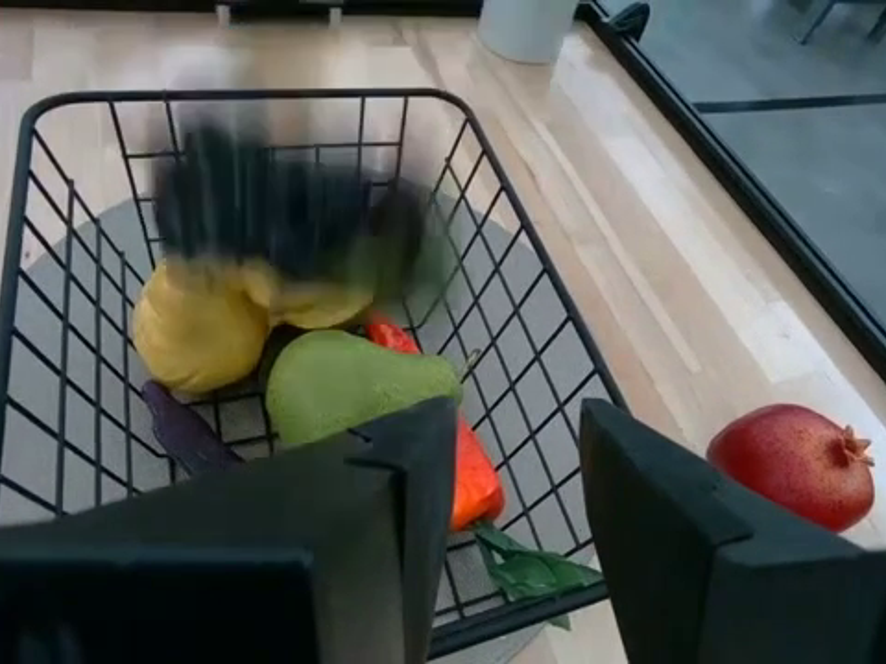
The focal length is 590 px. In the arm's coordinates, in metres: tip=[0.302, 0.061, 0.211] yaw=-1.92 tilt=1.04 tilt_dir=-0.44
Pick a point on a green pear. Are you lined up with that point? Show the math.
Green pear: pixel (351, 384)
Going straight down, the gripper lands at: (413, 649)
Error right in the picture ≈ -0.040 m
Error up in the picture ≈ 0.095 m
Picture right, in the arm's axes = (cos(yaw), sin(yaw)) = (cos(-1.92), sin(-1.92)) = (-0.342, -0.940)
Picture up, in the arm's axes = (-sin(yaw), cos(yaw)) = (0.940, -0.342)
Move = error right × picture right + error up × picture up = -0.040 × (-0.342, -0.940) + 0.095 × (0.940, -0.342) = (0.103, 0.005) m
Target = tip + move = (0.302, 0.061) + (0.103, 0.005) = (0.405, 0.066) m
Length of the move = √(0.103² + 0.005²) = 0.103 m
Lined up (within 0.02 m)? 0.103 ≥ 0.02, so no
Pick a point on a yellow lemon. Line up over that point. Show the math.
Yellow lemon: pixel (200, 329)
Going straight down, the gripper lands at: (413, 649)
Error right in the picture ≈ -0.119 m
Error up in the picture ≈ 0.128 m
Picture right, in the arm's axes = (cos(yaw), sin(yaw)) = (cos(-1.92), sin(-1.92)) = (-0.342, -0.940)
Picture up, in the arm's axes = (-sin(yaw), cos(yaw)) = (0.940, -0.342)
Move = error right × picture right + error up × picture up = -0.119 × (-0.342, -0.940) + 0.128 × (0.940, -0.342) = (0.161, 0.068) m
Target = tip + move = (0.302, 0.061) + (0.161, 0.068) = (0.463, 0.129) m
Length of the move = √(0.161² + 0.068²) = 0.175 m
Lined up before moving (within 0.02 m)? 0.175 ≥ 0.02, so no
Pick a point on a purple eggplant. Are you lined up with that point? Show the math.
Purple eggplant: pixel (185, 428)
Going straight down, the gripper lands at: (413, 649)
Error right in the picture ≈ -0.122 m
Error up in the picture ≈ 0.091 m
Picture right, in the arm's axes = (cos(yaw), sin(yaw)) = (cos(-1.92), sin(-1.92)) = (-0.342, -0.940)
Picture up, in the arm's axes = (-sin(yaw), cos(yaw)) = (0.940, -0.342)
Move = error right × picture right + error up × picture up = -0.122 × (-0.342, -0.940) + 0.091 × (0.940, -0.342) = (0.127, 0.084) m
Target = tip + move = (0.302, 0.061) + (0.127, 0.084) = (0.429, 0.145) m
Length of the move = √(0.127² + 0.084²) = 0.152 m
Lined up (within 0.02 m)? 0.152 ≥ 0.02, so no
